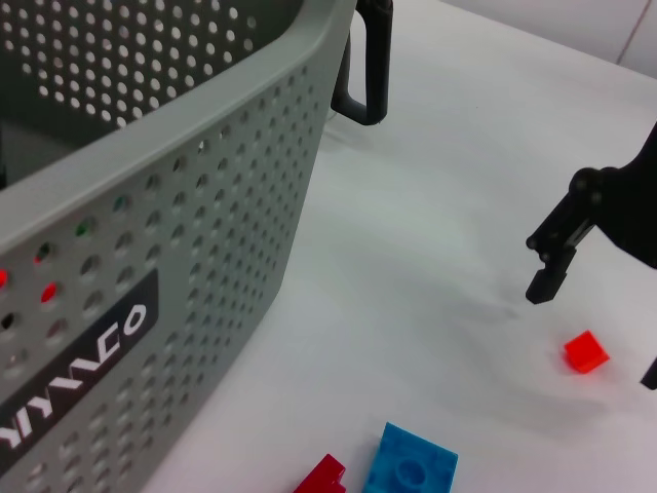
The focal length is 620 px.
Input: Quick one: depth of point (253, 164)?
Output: Around 190 millimetres.
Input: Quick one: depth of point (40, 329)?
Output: Around 123 millimetres.
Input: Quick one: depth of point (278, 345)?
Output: Around 296 millimetres.
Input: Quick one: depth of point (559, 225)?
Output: Around 296 millimetres.
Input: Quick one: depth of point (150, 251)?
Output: Around 149 millimetres.
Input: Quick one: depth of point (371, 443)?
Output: Around 266 millimetres.
